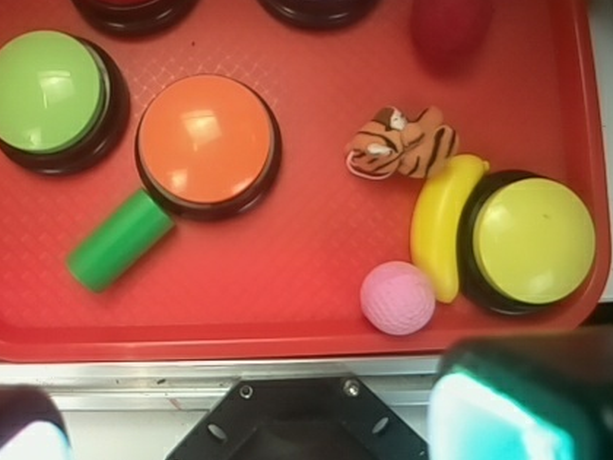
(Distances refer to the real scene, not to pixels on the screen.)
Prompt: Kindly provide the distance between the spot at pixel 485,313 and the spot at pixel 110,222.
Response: Estimated: 22.9 cm.

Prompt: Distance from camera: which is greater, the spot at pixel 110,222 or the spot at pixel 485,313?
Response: The spot at pixel 485,313, by depth.

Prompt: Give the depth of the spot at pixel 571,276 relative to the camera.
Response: Maybe 28.2 cm.

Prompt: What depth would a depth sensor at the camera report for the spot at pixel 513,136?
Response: I'd estimate 32.1 cm.

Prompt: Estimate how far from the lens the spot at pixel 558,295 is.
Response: Roughly 28.1 cm.

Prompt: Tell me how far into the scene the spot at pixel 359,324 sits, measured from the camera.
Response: 29.2 cm or so.

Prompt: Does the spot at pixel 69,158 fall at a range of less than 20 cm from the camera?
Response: No

